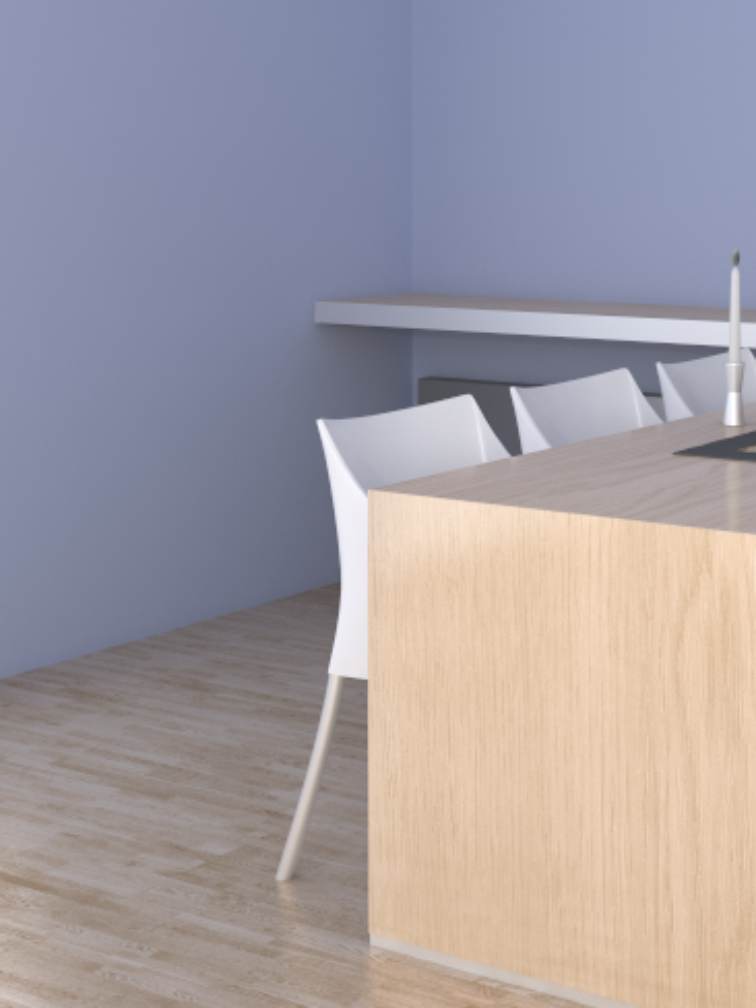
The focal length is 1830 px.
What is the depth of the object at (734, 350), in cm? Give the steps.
Edges: (734, 250), (734, 427)
Actual span ~ 34.6 cm
Span in the image = 427 - 250 = 177 px
Distance from the camera = focal length * actual span / span in the image = 1830 * 34.6 / 177 = 357.7 cm
